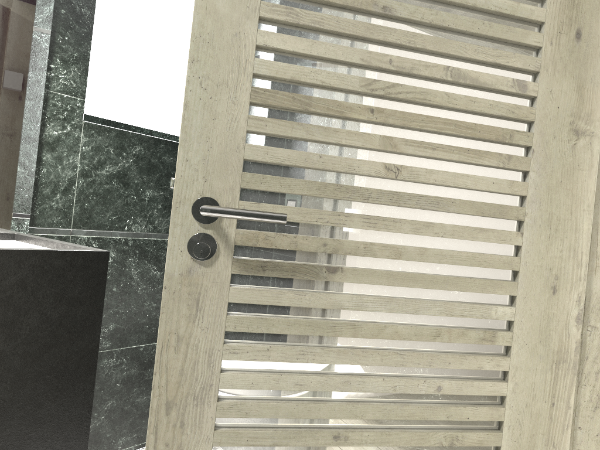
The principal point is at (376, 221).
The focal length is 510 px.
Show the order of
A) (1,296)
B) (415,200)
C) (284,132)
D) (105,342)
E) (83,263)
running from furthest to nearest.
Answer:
1. (105,342)
2. (83,263)
3. (1,296)
4. (415,200)
5. (284,132)

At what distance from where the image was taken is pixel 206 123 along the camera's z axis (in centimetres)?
115

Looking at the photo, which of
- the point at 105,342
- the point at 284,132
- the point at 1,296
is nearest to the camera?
the point at 284,132

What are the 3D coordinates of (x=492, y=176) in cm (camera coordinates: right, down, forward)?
(30, -12, 134)

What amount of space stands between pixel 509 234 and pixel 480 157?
8.4 inches

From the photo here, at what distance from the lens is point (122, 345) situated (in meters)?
2.43

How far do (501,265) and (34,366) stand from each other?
1403 millimetres

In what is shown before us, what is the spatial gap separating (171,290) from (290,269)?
265 millimetres

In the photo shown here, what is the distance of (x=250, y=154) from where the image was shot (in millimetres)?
1169

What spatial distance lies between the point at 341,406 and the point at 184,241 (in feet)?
1.75

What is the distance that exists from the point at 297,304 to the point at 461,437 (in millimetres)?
546

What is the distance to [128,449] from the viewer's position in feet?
8.18

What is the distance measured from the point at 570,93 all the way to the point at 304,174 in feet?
2.43

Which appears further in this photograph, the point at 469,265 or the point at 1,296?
the point at 1,296

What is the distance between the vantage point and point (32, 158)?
199 centimetres

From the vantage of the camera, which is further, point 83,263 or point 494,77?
point 83,263

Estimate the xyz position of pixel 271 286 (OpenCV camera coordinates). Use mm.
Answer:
(-248, 153, 1205)

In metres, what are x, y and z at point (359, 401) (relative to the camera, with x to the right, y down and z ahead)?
(-0.04, 0.44, 1.26)

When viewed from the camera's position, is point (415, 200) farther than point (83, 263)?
No

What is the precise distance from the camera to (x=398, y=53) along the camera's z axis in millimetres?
1271

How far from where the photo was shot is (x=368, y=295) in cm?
126

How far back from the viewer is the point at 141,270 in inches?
97.4

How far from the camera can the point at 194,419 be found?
115 cm
